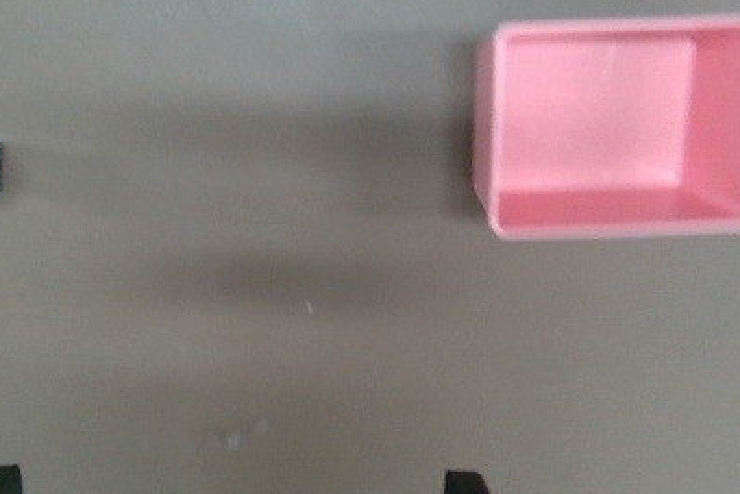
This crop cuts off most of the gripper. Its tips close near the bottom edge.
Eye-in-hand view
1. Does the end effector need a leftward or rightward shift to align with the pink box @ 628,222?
Confirmed: right.
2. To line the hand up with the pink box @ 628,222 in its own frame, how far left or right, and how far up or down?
You'd move 19.8 centimetres right and 3.6 centimetres up.
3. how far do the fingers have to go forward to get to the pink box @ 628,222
Something like 22.9 centimetres.
